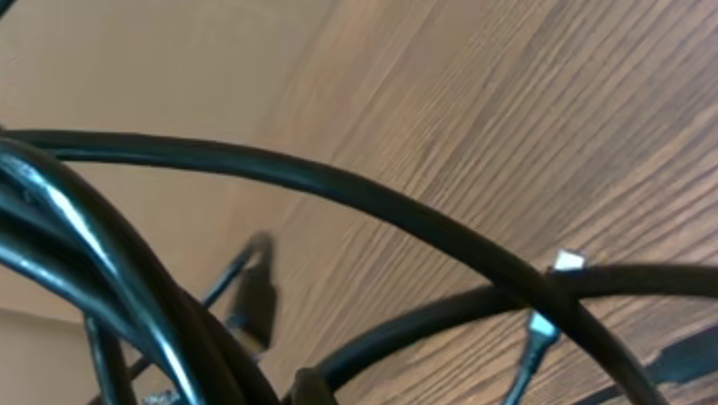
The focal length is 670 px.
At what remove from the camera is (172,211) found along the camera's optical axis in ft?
2.828

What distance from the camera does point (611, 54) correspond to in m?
0.328

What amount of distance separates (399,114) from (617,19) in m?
0.193

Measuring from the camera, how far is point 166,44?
2.175ft

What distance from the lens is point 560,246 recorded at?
1.100ft

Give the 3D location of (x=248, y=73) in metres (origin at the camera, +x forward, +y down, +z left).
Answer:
(0.706, -0.139, 0.120)

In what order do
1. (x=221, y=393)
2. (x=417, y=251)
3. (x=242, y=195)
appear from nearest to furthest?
(x=221, y=393)
(x=417, y=251)
(x=242, y=195)

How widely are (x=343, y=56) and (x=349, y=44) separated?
0.014 metres

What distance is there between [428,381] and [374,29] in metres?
0.293

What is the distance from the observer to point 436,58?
0.464 metres

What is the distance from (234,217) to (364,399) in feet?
1.249

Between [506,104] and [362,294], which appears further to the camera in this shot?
[362,294]

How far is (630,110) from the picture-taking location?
31.3 cm

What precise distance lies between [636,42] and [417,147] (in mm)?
174

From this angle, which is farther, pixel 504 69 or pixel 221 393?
pixel 504 69

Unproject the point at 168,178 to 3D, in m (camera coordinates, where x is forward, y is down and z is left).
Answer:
(0.807, -0.029, 0.237)

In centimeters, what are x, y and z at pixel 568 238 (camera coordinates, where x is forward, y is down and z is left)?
(33.2, 1.6, -9.7)

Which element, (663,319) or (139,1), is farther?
(139,1)

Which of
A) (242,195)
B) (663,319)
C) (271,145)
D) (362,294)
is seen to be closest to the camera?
(663,319)

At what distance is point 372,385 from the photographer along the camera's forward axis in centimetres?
45.6

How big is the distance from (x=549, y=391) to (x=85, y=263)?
28.4 cm

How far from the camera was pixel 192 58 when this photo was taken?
2.236ft

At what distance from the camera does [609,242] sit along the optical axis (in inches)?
12.22
